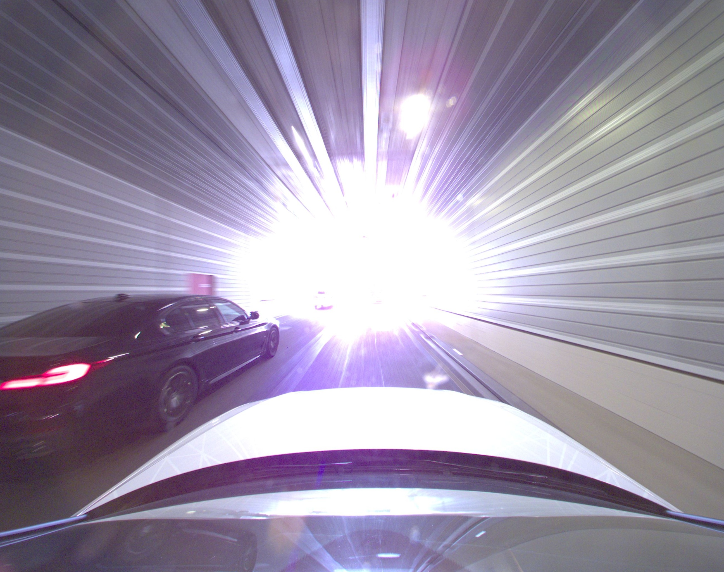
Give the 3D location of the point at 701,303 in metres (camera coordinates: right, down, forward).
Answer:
(2.79, 0.16, 2.26)

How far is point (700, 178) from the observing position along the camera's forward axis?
2247mm

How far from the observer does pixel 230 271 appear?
11121mm

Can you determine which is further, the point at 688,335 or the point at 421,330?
the point at 421,330

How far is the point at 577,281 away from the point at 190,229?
10079mm

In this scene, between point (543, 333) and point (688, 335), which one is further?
point (543, 333)

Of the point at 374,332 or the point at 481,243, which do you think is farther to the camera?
the point at 374,332

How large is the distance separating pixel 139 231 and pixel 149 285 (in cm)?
140

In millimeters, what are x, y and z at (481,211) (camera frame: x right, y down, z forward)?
(2782, -1761, 6593)

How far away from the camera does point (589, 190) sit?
3.36 meters

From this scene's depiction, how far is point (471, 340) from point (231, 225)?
33.3 feet

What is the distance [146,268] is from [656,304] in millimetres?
9619

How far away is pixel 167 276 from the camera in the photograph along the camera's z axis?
7.75m

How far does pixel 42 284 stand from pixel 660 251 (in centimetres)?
886

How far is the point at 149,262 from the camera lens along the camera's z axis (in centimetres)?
713

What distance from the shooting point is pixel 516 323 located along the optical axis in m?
5.12

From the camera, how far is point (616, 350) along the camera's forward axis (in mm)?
3053

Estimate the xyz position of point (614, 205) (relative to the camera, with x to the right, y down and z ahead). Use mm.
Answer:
(2768, -868, 3029)

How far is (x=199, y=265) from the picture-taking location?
9.15m

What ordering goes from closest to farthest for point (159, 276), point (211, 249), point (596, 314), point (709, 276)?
1. point (709, 276)
2. point (596, 314)
3. point (159, 276)
4. point (211, 249)

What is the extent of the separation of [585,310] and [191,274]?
1022 cm

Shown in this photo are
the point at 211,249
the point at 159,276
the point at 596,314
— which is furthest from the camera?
the point at 211,249

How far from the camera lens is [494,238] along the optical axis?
5.88 m
